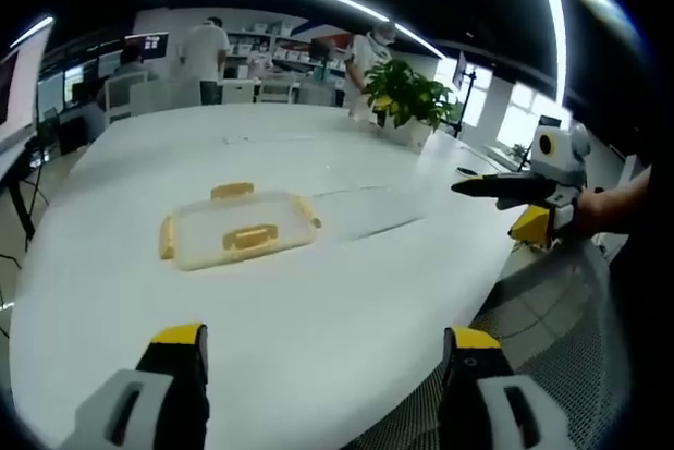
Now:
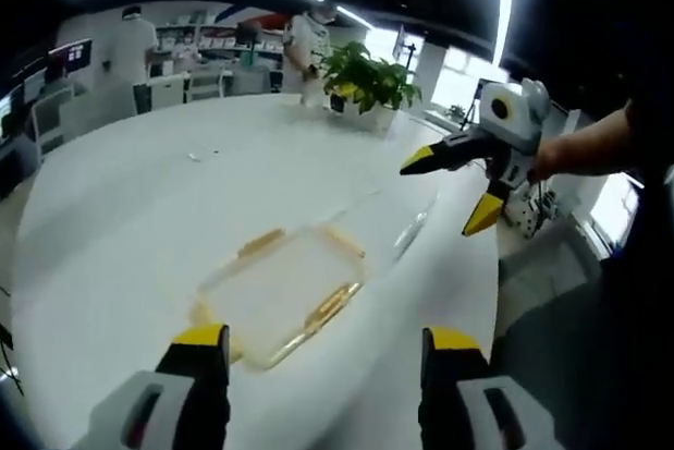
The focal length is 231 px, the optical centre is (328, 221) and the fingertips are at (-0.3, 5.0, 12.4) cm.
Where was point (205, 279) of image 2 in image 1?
[184, 209]
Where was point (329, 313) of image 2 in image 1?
[253, 246]
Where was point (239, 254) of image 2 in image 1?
[211, 195]
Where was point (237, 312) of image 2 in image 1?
[190, 233]
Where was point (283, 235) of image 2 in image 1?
[253, 190]
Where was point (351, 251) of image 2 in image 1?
[307, 217]
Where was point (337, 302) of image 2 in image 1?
[259, 238]
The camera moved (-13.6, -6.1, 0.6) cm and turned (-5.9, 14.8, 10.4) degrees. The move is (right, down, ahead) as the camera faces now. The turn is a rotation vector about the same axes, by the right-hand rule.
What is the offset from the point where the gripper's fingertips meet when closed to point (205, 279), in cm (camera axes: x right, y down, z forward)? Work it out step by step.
Match in image 1: (184, 209)
Lens distortion: too large to triangulate
Estimated depth ~ 21.2 cm
Right of the camera ~ -12.9 cm
Down from the camera ~ 6.1 cm
From the fingertips = (right, down, depth) - fingertips = (-12.9, 6.1, 21.2) - (-0.3, 5.0, 12.4) = (-12.6, 1.1, 8.8) cm
If I closed now, would that point be between the fingertips? no
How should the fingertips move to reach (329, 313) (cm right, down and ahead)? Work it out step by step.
Match in image 1: (253, 246)
Lens distortion: small
Without the rotation = (253, 246) rotated by (5.9, -14.8, -10.4) degrees = (185, 244)
Shift in x = 185 - 329 = -144 px
Pixels from centre = 185 - 328 = -143 px
Depth = (focal length * move right - pixels from centre * move ahead) / shift = (231 * (-13.6) - (-143) * 0.6) / (-144) = (-3141.6 - (-85.8)) / (-144) = -3055.8 / (-144) = 21.2 cm
Right of the camera ~ 0.1 cm
Down from the camera ~ 8.9 cm
From the fingertips = (right, down, depth) - fingertips = (0.1, 8.9, 21.2) - (-0.3, 5.0, 12.4) = (0.4, 3.9, 8.8) cm
If I closed now, would that point be between the fingertips? no
